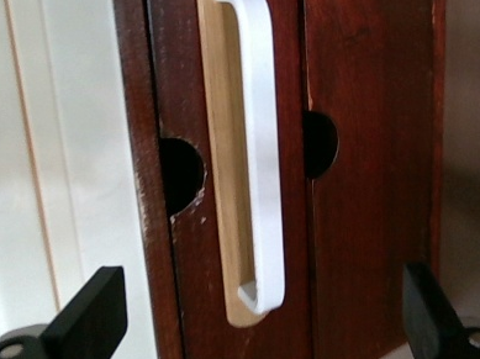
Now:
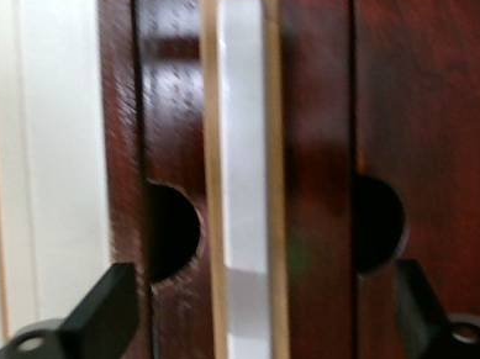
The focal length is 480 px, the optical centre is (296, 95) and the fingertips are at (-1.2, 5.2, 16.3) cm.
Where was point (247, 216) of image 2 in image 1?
[267, 159]
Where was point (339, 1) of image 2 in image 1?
out of view
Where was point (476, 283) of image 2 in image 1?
[377, 171]
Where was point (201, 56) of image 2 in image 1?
[202, 35]
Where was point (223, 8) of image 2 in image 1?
[240, 1]
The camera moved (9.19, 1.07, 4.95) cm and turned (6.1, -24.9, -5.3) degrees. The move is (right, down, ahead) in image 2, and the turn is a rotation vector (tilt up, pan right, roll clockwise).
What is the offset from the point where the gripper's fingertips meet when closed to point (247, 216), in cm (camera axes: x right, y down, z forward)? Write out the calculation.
In image 1: (267, 159)
Lens distortion: small
Corrected for the turn = (267, 159) rotated by (-6.1, 24.9, 5.3) degrees = (477, 226)
Shift in x = 477 - 247 = 230 px
Pixels from centre = 477 - 296 = 181 px
Depth = (focal length * move right - pixels from centre * move ahead) / shift = (480 * 9.19 - 181 * 4.95) / 230 = (4411.2 - 895.95) / 230 = 3515.25 / 230 = 15.3 cm
Right of the camera = (x - centre x) * depth / focal length = (247 - 296) * 15.3 / 480 = -1.6 cm
Down from the camera = (y - centre y) * depth / focal length = (216 - 95) * 15.3 / 480 = 3.9 cm
Offset = (right, down, depth) - fingertips = (-1.6, 3.9, 15.3) - (-1.2, 5.2, 16.3) = (-0.4, -1.3, -1.0) cm
Between the fingers? maybe
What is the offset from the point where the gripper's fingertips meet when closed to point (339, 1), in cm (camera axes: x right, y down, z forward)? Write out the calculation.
In image 1: out of view, so can't triangulate
Depth: about 18.2 cm
Right of the camera = (x - centre x) * depth / focal length = (339 - 296) * 18.2 / 480 = 1.6 cm
Down from the camera = (y - centre y) * depth / focal length = (1 - 95) * 18.2 / 480 = -3.6 cm
Offset = (right, down, depth) - fingertips = (1.6, -3.6, 18.2) - (-1.2, 5.2, 16.3) = (2.8, -8.8, 1.9) cm
Between the fingers? no
